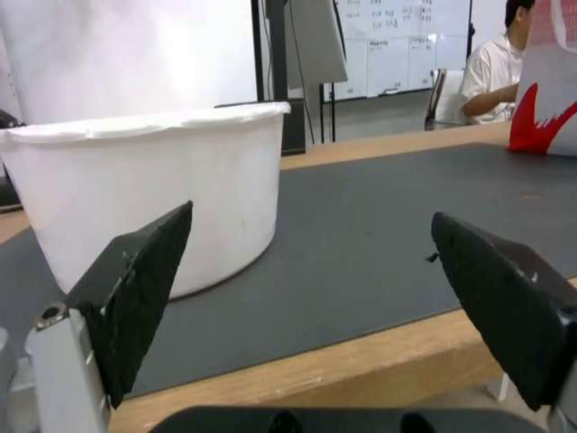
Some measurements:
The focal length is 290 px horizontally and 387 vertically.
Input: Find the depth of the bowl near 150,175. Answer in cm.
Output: About 18.7 centimeters.
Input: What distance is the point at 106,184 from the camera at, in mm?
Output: About 184 millimeters.
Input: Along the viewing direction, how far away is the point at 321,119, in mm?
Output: About 2690 millimeters.
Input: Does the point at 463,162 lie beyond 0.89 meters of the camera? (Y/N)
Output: N.
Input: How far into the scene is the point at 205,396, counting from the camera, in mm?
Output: About 147 millimeters.
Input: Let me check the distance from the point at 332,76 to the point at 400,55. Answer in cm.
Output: About 136.4 centimeters.
